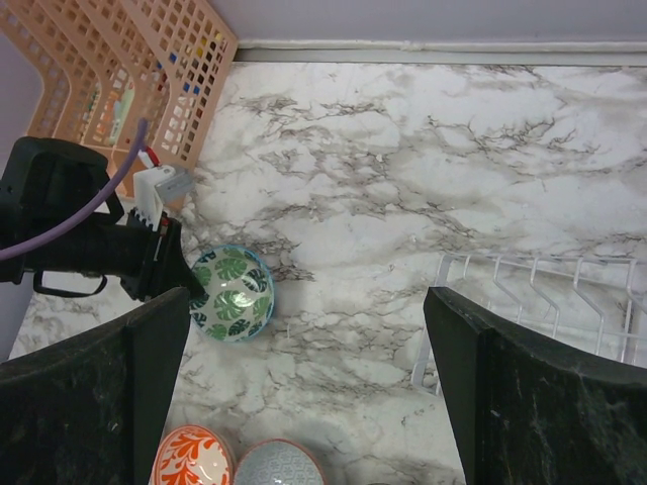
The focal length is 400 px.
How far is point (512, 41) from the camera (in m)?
0.508
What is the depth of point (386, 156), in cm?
53.4
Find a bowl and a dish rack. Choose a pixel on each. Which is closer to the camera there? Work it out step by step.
Bowl: pixel (235, 310), depth ~ 54.3 cm
Dish rack: pixel (584, 302), depth ~ 41.0 cm
Comparison: 41.0 < 54.3
Closer to the camera: dish rack
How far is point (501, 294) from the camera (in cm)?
44.2
